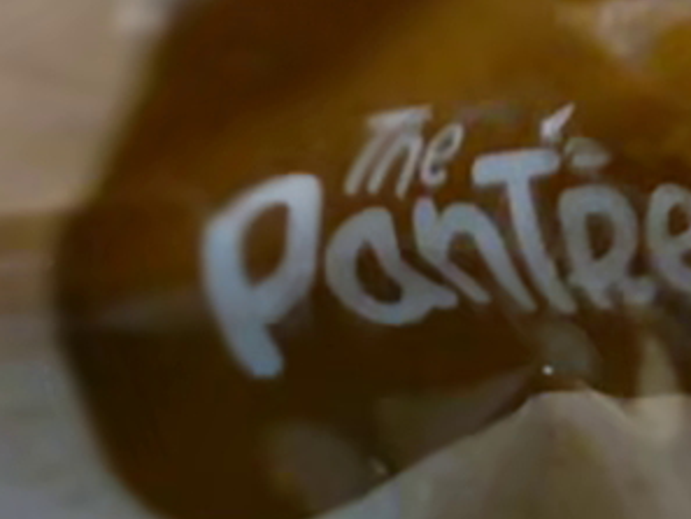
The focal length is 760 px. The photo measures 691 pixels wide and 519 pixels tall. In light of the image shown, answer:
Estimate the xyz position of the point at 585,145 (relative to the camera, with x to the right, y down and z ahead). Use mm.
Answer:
(34, -16, 105)

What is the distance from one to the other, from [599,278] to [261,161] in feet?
0.170

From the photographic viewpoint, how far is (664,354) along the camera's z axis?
104 mm

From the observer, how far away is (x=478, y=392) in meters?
0.110

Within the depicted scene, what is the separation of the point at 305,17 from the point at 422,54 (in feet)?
0.062

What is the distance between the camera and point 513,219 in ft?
0.350

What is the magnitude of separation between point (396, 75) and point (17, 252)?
6.4 centimetres

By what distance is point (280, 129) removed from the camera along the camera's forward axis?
0.113 m

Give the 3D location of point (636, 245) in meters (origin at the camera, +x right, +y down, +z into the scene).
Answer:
(0.041, -0.002, 0.104)

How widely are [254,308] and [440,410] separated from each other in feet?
0.103

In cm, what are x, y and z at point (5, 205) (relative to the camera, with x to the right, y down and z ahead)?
(-5.2, -0.8, 11.9)

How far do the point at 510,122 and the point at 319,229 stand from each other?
32 mm

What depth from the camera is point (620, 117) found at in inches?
4.11

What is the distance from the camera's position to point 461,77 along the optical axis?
0.108m

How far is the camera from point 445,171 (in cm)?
10.8

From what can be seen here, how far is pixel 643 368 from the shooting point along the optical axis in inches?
4.11

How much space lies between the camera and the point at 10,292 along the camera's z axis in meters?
0.120
